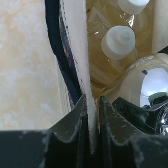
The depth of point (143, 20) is 8.8 in.
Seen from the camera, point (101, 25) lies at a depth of 8.2 in.
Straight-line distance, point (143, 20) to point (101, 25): 2.3 in.
